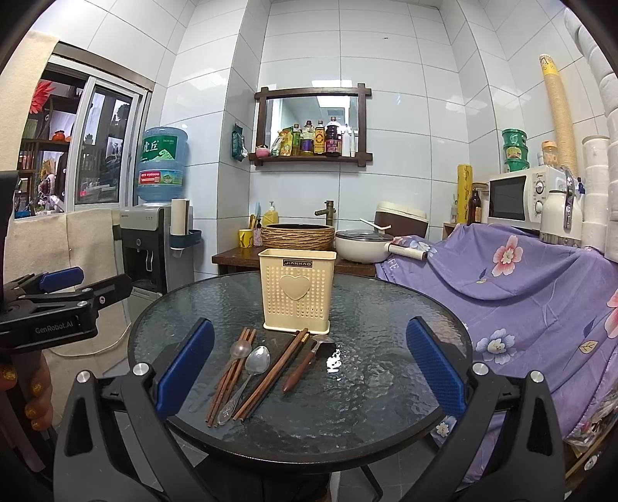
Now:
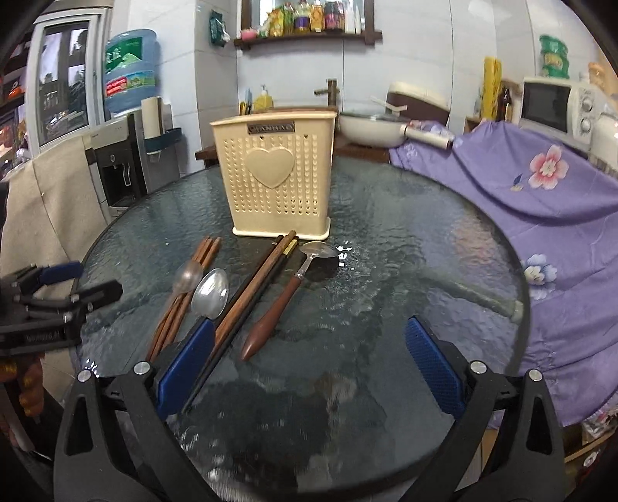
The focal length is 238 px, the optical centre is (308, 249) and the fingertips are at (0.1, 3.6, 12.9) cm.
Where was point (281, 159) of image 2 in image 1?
[302, 283]
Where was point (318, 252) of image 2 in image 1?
[323, 339]
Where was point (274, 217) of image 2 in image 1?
[294, 319]
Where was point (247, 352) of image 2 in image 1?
[285, 389]
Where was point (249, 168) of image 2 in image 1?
[281, 286]
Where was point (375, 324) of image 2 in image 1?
[362, 386]
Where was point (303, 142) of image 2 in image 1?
[316, 274]
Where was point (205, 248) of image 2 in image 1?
[247, 333]
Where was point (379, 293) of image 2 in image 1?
[362, 364]
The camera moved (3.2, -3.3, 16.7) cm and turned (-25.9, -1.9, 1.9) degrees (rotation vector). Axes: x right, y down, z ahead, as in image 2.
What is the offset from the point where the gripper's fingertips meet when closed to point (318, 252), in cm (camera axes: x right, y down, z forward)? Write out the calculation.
Same point in image 1: (323, 339)
Lens distortion: too large to triangulate
Depth by eye ≈ 27.4 cm
Right of the camera = (x − centre x) × depth / focal length = (318 − 308) × 27.4 / 238 = 1.2 cm
Down from the camera = (y − centre y) × depth / focal length = (252 − 249) × 27.4 / 238 = 0.3 cm
From the fingertips = (right, down, depth) − fingertips = (1.2, 0.3, 27.4) − (0.1, 3.6, 12.9) = (1.1, -3.3, 14.5) cm
Between the fingers? no
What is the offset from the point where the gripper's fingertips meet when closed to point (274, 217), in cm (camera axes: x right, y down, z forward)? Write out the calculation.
Same point in image 1: (294, 319)
Lens distortion: small
Corrected for the turn = (294, 319) rotated by (25.9, 1.9, -1.9) degrees = (303, 209)
Disparity in x = 303 − 274 = 29 px
Pixels from centre = 303 − 308 = -5 px
Depth = (focal length × move right − pixels from centre × move ahead) / disparity = (238 × 3.2 − (-5) × 16.7) / 29 = (761.6 − (-83.5)) / 29 = 845.1 / 29 = 29.1 cm
Right of the camera = (x − centre x) × depth / focal length = (274 − 308) × 29.1 / 238 = -4.2 cm
Down from the camera = (y − centre y) × depth / focal length = (217 − 249) × 29.1 / 238 = -3.9 cm
From the fingertips = (right, down, depth) − fingertips = (-4.2, -3.9, 29.1) − (0.1, 3.6, 12.9) = (-4.3, -7.5, 16.2) cm
Between the fingers? no
